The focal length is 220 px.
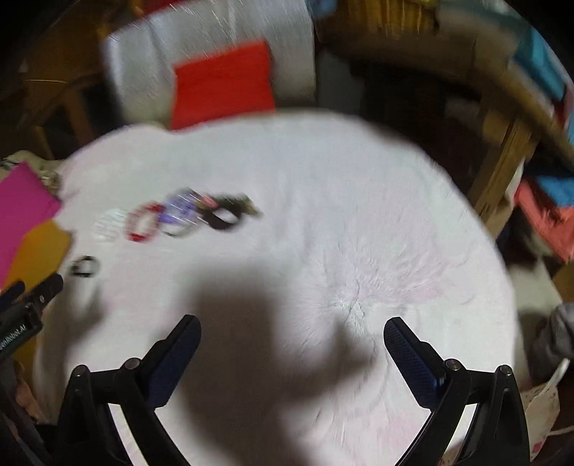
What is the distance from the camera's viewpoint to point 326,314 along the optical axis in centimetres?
17.4

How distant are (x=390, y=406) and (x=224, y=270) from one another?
18.9cm

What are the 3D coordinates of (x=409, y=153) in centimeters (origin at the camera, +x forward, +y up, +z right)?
(35.5, 19.4, 23.2)

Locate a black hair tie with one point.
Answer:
(222, 217)

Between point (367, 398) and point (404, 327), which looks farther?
point (367, 398)

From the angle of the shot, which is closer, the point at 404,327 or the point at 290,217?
the point at 404,327

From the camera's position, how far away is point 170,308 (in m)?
0.180

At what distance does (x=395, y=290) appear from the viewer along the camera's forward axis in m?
0.183

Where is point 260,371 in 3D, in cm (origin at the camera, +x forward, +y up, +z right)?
(14.7, -8.9, -2.2)

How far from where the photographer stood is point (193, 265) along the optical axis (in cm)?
21.1

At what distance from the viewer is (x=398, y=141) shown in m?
0.392

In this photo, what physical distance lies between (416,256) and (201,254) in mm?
226

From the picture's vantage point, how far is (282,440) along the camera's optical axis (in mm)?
114

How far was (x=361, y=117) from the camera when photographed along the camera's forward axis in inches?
35.58

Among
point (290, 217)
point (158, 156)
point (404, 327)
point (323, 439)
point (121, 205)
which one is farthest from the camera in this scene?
point (158, 156)

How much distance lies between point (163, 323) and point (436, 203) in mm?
361

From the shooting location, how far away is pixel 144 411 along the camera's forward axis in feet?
0.131

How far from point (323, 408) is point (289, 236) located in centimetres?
16.6
